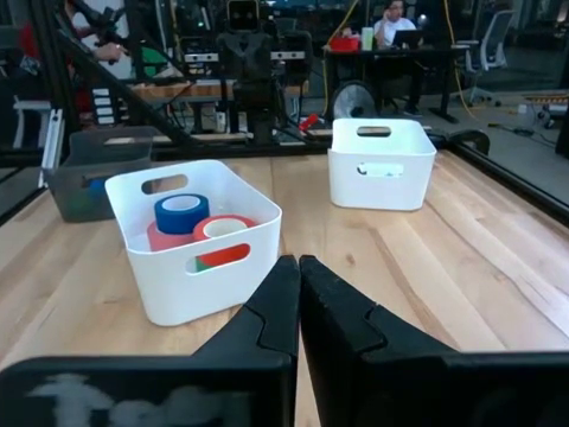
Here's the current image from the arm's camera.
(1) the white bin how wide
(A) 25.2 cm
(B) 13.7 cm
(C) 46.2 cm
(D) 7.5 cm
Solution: (B)
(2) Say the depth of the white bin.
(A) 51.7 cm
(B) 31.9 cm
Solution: (B)
